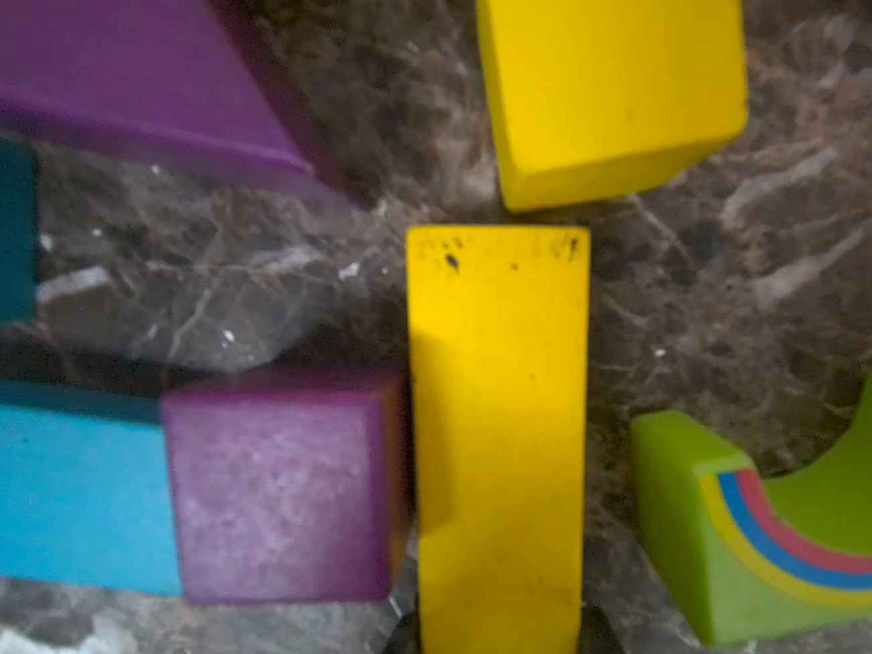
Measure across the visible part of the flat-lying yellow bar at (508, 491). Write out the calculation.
True size ≈ 2.9 cm
Endpoints: (416, 491), (583, 491)
Size in the image = 583 − 416 = 167 px
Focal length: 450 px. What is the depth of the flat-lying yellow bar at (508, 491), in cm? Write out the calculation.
Depth = focal length × true size ÷ size in the image = 450 × 2.9 ÷ 167 = 7.8 cm
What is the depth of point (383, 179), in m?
0.083
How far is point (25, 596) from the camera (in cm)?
9.4
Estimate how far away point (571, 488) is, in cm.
7.8
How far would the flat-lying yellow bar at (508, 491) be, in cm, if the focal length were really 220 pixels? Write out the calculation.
Depth = focal length × true size ÷ size in the image = 220 × 2.9 ÷ 167 = 3.8 cm
